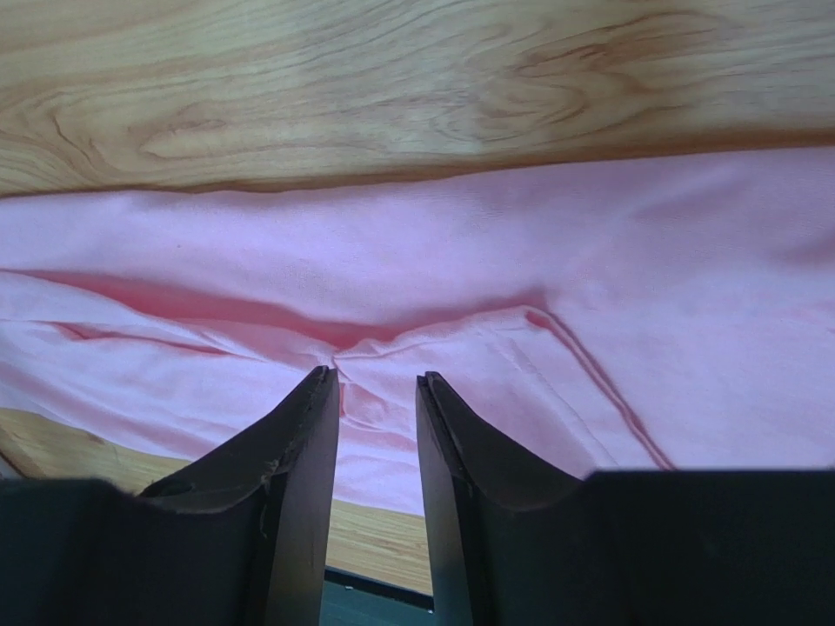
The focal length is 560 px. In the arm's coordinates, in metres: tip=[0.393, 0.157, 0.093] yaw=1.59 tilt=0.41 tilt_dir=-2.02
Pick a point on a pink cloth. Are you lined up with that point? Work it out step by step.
Pink cloth: at (671, 309)
Going straight down, the gripper lands at: (444, 244)
Error right in the image ≈ 0.077 m
Error up in the image ≈ -0.008 m
Image right, in the arm's axes = (cos(yaw), sin(yaw)) = (cos(1.59), sin(1.59)) = (-0.019, 1.000)
Image up, in the arm's axes = (-sin(yaw), cos(yaw)) = (-1.000, -0.019)
Move = error right × image right + error up × image up = 0.077 × (-0.019, 1.000) + (-0.008) × (-1.000, -0.019) = (0.007, 0.077) m
Goal = tip + move = (0.393, 0.157) + (0.007, 0.077) = (0.400, 0.234) m
Distance to move = √(0.007² + 0.077²) = 0.077 m
Lined up (within 0.02 m)? 0.077 ≥ 0.02, so no
